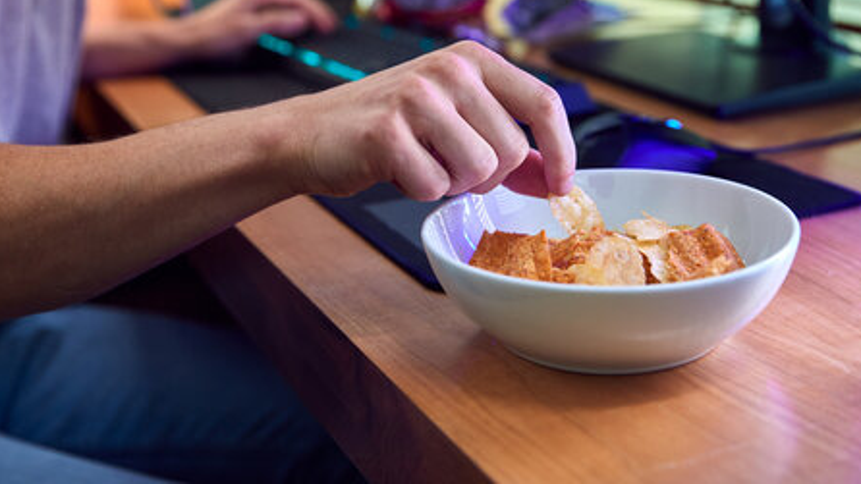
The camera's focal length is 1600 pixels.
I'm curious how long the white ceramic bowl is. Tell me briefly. The maximum extent of the white ceramic bowl is roughly 18.3 cm.
